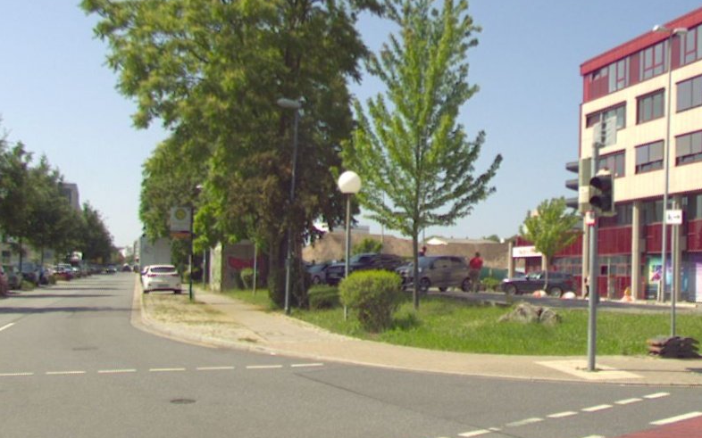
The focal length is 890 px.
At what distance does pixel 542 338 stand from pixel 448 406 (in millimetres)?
6442

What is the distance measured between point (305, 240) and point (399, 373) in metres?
13.3

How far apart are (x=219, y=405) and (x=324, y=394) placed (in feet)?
4.74

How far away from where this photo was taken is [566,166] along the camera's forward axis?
13233 mm

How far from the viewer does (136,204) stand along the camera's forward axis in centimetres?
7440

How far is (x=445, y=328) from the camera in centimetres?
1810

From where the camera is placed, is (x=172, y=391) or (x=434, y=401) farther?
(x=172, y=391)

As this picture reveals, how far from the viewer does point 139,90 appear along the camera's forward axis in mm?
31165

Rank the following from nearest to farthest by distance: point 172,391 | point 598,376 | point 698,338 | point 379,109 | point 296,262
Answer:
point 172,391
point 598,376
point 698,338
point 379,109
point 296,262

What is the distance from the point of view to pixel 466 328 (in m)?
18.1

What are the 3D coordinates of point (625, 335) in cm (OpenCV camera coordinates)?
(516, 213, 1648)

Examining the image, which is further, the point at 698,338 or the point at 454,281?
the point at 454,281

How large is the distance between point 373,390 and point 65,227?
65599 mm

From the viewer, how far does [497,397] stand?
10.8 meters

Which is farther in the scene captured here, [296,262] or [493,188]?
[296,262]

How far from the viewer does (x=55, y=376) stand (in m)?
12.8

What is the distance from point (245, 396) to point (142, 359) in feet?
15.5

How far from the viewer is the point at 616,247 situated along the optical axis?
6794 centimetres

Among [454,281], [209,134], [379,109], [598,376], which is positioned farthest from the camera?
[454,281]

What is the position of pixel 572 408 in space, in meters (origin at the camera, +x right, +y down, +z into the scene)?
(2.46, 2.04, 9.74)

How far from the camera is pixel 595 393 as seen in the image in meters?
10.9

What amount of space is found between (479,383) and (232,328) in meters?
10.1

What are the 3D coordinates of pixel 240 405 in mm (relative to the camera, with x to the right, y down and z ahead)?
(-1257, 2083, 10209)
